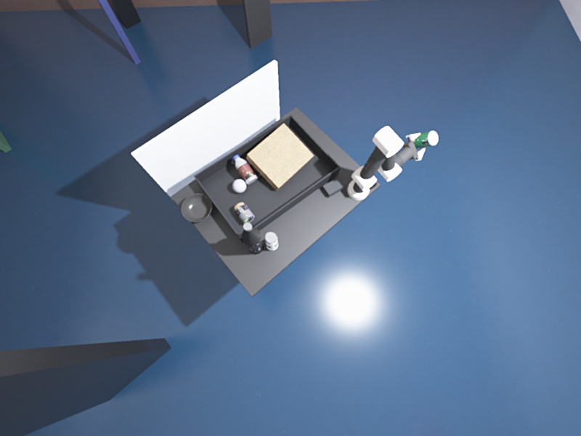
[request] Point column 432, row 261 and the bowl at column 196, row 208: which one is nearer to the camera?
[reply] the bowl at column 196, row 208
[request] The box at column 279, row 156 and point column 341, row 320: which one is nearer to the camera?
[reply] the box at column 279, row 156
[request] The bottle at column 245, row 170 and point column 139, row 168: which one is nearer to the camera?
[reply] the bottle at column 245, row 170
